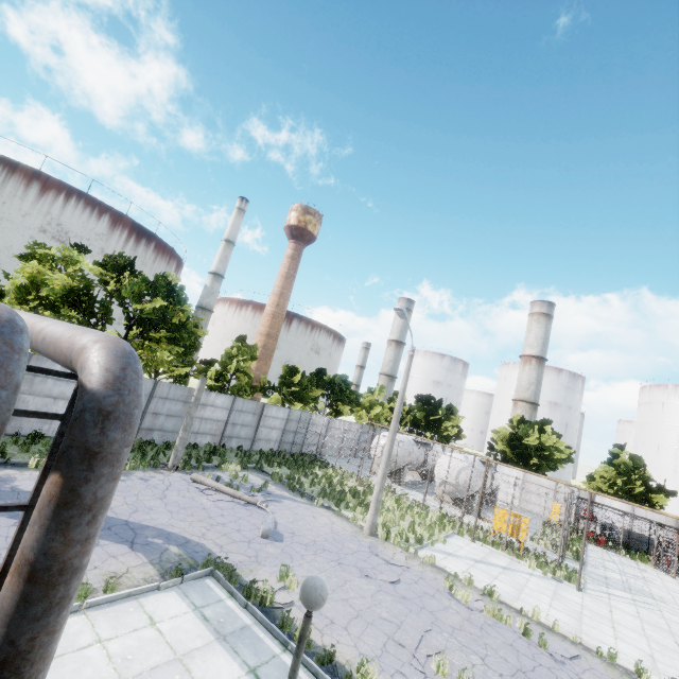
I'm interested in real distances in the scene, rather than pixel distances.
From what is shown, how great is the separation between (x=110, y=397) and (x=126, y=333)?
66.6 ft

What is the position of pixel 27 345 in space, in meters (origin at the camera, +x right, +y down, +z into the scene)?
(-2.81, 0.05, 3.06)

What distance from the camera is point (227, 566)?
942cm

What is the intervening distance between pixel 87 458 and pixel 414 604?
1136 cm

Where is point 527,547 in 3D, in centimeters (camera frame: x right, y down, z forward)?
(1087, 1203, 1959)

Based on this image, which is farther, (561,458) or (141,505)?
(561,458)

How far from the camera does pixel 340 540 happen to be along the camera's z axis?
45.6ft

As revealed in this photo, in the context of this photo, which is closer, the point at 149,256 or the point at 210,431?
the point at 210,431

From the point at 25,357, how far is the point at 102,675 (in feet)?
20.2

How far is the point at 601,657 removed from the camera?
1055 centimetres

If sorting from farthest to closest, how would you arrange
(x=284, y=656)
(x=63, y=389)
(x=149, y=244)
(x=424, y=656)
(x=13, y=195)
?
1. (x=149, y=244)
2. (x=13, y=195)
3. (x=63, y=389)
4. (x=424, y=656)
5. (x=284, y=656)

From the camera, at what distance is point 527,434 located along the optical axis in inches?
1556

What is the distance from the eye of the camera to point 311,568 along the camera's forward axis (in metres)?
11.0

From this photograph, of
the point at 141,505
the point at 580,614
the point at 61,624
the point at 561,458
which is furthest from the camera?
the point at 561,458

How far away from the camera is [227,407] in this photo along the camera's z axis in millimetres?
23969

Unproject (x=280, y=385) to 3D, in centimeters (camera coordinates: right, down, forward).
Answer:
(-615, 482, 3544)

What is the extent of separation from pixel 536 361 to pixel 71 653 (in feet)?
293

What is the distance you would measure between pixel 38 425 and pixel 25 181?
6937 centimetres

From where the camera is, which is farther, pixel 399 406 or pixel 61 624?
pixel 399 406

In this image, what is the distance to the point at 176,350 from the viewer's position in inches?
864

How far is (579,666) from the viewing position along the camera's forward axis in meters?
9.74

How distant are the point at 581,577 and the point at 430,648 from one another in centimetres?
1387

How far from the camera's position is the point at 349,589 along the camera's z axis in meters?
10.4
